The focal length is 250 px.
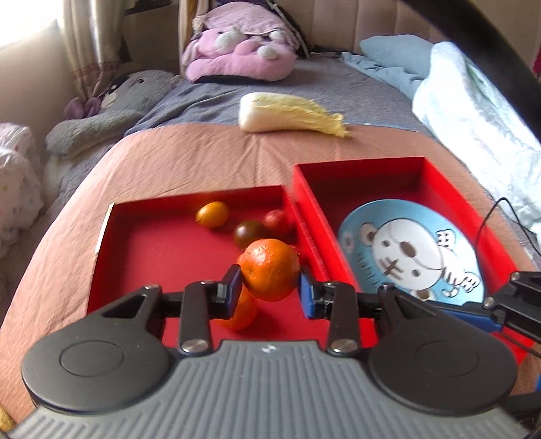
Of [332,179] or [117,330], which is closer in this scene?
[117,330]

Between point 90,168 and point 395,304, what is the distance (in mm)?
884

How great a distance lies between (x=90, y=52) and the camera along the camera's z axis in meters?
0.880

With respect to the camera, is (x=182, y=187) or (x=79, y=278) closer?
(x=79, y=278)

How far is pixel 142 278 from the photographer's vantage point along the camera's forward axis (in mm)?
253

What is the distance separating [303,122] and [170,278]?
1.249 ft

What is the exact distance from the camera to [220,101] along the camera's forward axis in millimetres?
625

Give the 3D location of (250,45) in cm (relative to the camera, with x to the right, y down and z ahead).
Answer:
(-6.7, -54.8, 69.6)

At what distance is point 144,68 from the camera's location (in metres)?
1.488

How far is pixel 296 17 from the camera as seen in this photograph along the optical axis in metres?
1.336

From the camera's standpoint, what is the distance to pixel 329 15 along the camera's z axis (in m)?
1.308

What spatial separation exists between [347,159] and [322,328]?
1.017ft

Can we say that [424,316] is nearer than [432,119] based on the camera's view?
Yes

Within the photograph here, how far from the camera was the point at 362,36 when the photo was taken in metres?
1.378

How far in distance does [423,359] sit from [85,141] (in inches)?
37.91

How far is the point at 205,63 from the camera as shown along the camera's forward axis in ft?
2.373

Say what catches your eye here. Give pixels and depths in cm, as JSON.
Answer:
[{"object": "plush cabbage", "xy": [288, 113], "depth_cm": 47.0}, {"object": "pale blue plate", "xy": [357, 223], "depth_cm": 30.7}]

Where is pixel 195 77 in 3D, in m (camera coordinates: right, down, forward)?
(-0.254, -0.460, 0.747)
